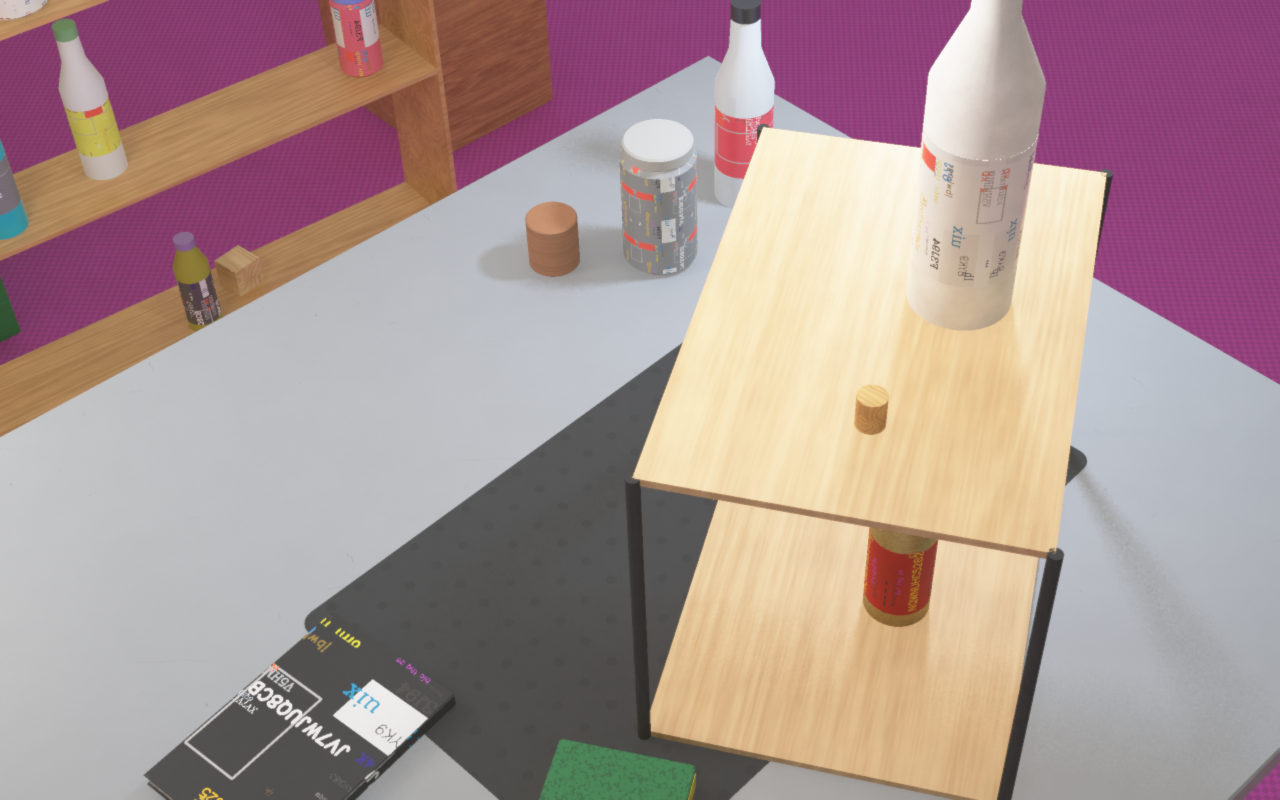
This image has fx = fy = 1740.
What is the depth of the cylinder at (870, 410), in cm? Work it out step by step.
True size: about 3.3 cm
Opposite edges: (869, 434), (873, 385)
Size in pixels = sqrt((873 - 869)^2 + (434 - 385)^2) = 49 px
Depth = focal length * true size / size in pixels = 1740 * 3.3 / 49 = 117.2 cm
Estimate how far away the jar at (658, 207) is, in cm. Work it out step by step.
True size: about 15.5 cm
Opposite edges: (657, 119), (659, 274)
Size in pixels = sqrt((659 - 657)^2 + (274 - 119)^2) = 155 px
Depth = focal length * true size / size in pixels = 1740 * 15.5 / 155 = 174.0 cm
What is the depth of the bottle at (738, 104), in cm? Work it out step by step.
True size: about 5.8 cm
Opposite edges: (715, 104), (773, 104)
Size in pixels = 773 - 715 = 58 px
Depth = focal length * true size / size in pixels = 1740 * 5.8 / 58 = 174.0 cm
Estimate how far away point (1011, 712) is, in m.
1.349
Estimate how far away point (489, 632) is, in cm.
142.9
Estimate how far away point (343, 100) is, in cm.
254.5
